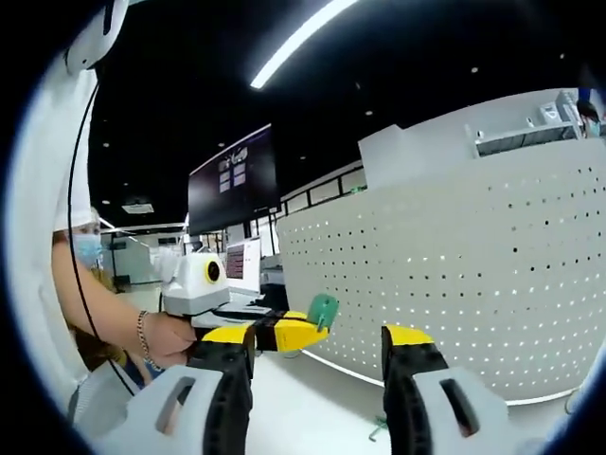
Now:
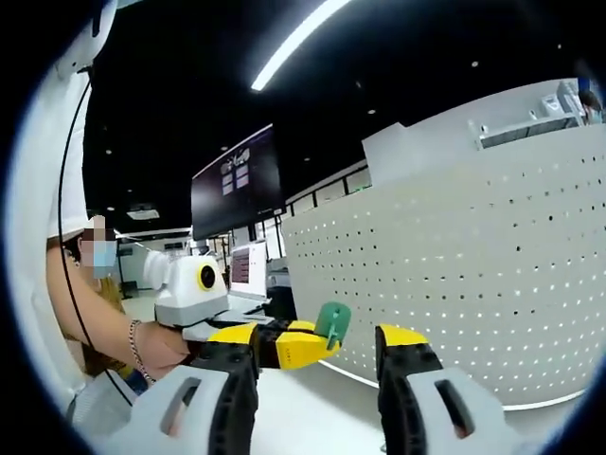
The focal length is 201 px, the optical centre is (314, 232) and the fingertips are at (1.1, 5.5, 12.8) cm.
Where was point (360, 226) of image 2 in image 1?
[353, 226]
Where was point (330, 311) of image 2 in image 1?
[320, 302]
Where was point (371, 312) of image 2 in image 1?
[360, 307]
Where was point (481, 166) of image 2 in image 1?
[479, 173]
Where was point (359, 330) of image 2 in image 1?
[349, 324]
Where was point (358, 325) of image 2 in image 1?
[348, 320]
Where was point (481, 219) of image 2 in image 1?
[478, 223]
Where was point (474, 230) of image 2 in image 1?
[471, 233]
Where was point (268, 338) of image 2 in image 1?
[267, 324]
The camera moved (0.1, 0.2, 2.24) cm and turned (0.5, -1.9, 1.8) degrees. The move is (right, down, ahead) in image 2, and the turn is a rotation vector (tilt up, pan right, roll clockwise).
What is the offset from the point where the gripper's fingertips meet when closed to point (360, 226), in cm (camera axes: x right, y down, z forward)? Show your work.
In image 1: (353, 226)
Lens distortion: small
Corrected for the turn = (353, 226) rotated by (-0.5, 1.9, -1.8) degrees = (360, 226)
Parallax in x = 360 − 360 = 0 px, too small to triangulate
Depth ≈ 31.4 cm
Right of the camera ≈ 7.2 cm
Down from the camera ≈ -1.1 cm
Offset = (right, down, depth) − fingertips = (7.2, -1.1, 31.4) − (1.1, 5.5, 12.8) = (6.1, -6.6, 18.6) cm
If I closed now, would that point be between the fingertips? no
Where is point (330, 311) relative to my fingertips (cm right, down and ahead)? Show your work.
In image 1: (320, 302)
Lens distortion: small
Corrected for the turn = (320, 302) rotated by (-0.5, 1.9, -1.8) degrees = (329, 304)
Parallax in y = 304 − 311 = -7 px, too small to triangulate
Depth ≈ 14.5 cm
Right of the camera ≈ 1.2 cm
Down from the camera ≈ 6.0 cm
Offset = (right, down, depth) − fingertips = (1.2, 6.0, 14.5) − (1.1, 5.5, 12.8) = (0.1, 0.5, 1.7) cm
If I closed now, would that point be between the fingertips? no
